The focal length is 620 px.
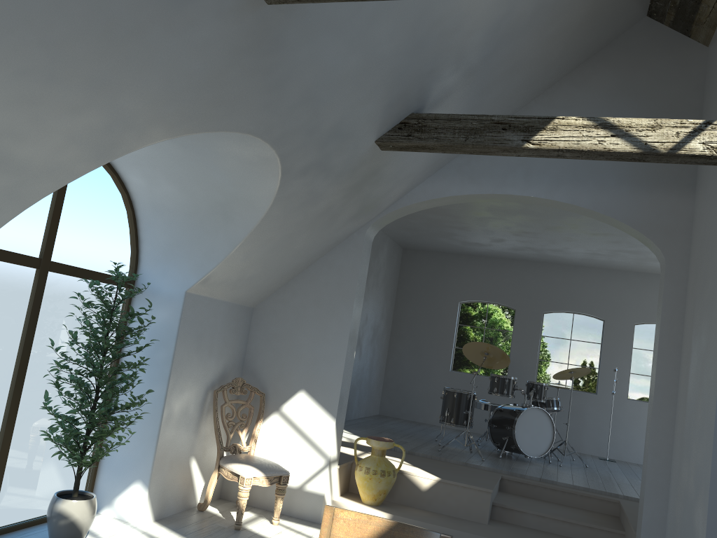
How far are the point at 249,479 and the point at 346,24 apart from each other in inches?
140

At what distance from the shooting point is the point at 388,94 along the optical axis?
164 inches

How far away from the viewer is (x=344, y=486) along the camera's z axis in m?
6.06

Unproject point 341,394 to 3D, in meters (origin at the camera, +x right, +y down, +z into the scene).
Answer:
(-0.16, 1.15, 5.69)

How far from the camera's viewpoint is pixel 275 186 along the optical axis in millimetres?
4388

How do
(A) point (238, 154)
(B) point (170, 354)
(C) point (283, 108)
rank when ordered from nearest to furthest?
(C) point (283, 108)
(A) point (238, 154)
(B) point (170, 354)

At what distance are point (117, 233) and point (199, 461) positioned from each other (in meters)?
2.09

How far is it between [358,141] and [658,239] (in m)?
2.61

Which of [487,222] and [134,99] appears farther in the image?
[487,222]

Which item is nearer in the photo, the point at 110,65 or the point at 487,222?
the point at 110,65

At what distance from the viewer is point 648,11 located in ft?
17.5

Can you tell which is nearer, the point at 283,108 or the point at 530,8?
the point at 283,108

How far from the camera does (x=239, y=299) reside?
5702 mm

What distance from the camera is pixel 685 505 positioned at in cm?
413

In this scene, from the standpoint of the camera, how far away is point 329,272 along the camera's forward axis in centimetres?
589

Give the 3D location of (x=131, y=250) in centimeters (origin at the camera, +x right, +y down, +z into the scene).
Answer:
(-186, -15, 509)

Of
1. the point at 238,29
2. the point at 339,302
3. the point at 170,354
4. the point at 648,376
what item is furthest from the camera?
the point at 648,376

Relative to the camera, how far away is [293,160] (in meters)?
4.19

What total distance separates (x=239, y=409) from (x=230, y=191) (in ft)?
7.00

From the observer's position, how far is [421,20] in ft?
12.1

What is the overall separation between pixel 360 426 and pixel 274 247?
4266 millimetres

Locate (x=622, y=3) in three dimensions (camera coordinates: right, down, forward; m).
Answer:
(2.10, -2.11, 4.93)

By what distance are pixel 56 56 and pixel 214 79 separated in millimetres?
796
